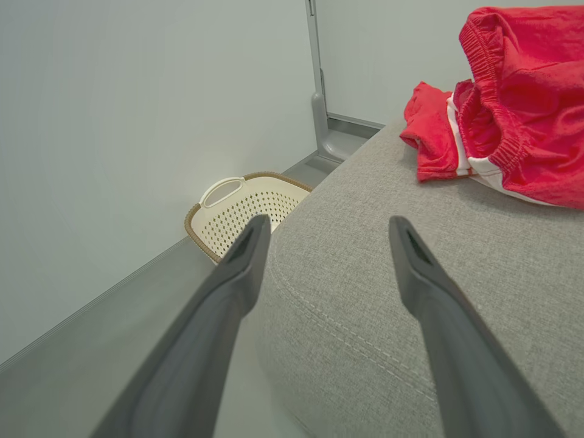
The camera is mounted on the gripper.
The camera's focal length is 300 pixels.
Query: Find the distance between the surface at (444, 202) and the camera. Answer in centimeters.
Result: 23.7 centimeters.
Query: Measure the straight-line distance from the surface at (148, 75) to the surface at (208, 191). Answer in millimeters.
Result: 239 millimeters.
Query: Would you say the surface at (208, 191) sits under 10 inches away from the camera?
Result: No.
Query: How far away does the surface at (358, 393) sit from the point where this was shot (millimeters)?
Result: 186 millimeters.
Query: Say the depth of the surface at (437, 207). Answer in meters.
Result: 0.236 meters.
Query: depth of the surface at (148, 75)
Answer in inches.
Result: 19.4 inches.
